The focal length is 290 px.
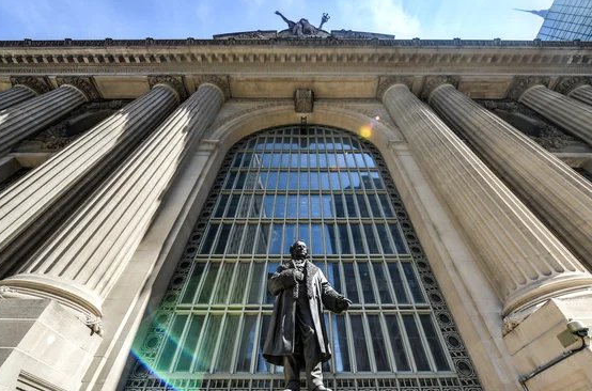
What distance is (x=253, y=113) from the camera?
13592mm

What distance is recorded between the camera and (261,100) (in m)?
14.6

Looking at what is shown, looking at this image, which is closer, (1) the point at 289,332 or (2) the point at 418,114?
(1) the point at 289,332

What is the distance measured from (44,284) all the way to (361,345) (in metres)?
5.53

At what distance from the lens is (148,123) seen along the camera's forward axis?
35.8 feet

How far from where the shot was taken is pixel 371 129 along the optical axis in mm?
12658

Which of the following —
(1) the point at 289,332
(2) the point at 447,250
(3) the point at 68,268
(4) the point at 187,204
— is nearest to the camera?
(1) the point at 289,332

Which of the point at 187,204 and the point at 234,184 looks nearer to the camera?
the point at 187,204

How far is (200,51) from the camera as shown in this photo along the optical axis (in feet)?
45.9

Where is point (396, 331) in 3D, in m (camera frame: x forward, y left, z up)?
(6.01, -2.13, -2.87)

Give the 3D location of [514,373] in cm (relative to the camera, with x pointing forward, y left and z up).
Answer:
(445, -347, -282)

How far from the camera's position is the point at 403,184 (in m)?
9.30

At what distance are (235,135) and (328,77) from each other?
5345mm

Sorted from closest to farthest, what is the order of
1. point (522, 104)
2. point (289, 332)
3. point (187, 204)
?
1. point (289, 332)
2. point (187, 204)
3. point (522, 104)

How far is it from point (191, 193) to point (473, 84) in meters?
13.7

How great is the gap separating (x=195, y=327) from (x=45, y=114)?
1076 cm

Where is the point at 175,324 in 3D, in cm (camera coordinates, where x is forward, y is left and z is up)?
(629, 257, -276)

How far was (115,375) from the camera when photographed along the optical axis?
15.8 ft

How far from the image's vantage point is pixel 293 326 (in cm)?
361

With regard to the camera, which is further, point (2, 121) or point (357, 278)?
point (2, 121)

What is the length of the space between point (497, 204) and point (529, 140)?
401 centimetres

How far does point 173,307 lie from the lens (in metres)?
6.59

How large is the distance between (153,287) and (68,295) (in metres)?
1.78
